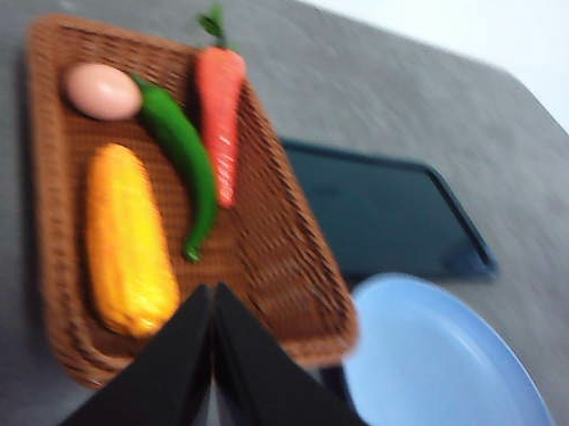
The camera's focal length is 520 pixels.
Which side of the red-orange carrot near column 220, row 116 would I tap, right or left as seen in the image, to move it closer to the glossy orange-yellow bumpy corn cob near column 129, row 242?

Right.

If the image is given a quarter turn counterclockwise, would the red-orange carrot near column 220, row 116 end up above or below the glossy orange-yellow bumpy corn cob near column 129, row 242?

Above.

